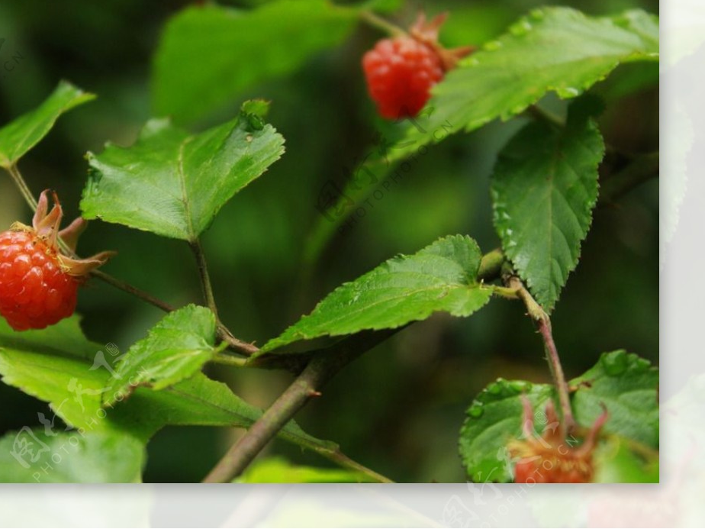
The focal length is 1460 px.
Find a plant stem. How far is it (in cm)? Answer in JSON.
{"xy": [293, 403], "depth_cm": 21.2}
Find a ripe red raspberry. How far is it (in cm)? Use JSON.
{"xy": [35, 270], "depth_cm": 22.2}
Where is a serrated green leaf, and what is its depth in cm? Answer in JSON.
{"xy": [88, 375], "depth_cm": 22.7}
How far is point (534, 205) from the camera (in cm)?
23.4
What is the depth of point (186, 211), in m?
0.232
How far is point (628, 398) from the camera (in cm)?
21.2
